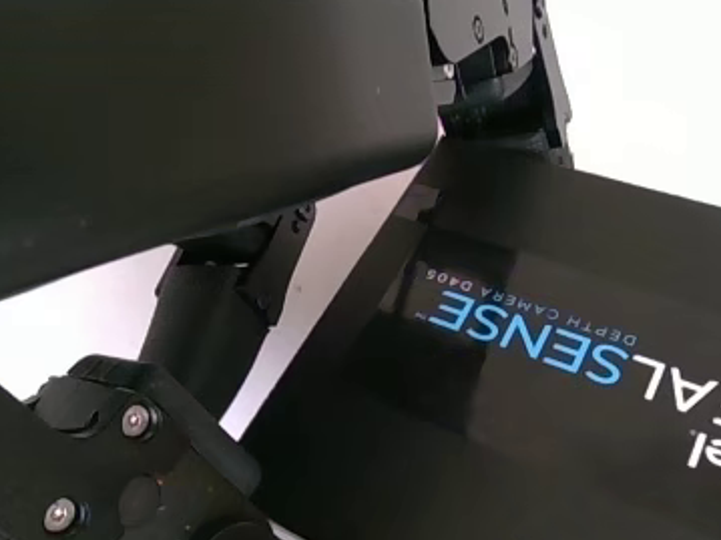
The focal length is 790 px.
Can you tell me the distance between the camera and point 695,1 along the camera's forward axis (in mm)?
257

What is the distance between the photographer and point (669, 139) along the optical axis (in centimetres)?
24.8

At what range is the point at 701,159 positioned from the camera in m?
0.24

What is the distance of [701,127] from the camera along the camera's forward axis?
247mm

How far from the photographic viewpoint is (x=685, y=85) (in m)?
0.25

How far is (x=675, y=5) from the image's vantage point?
0.848 feet
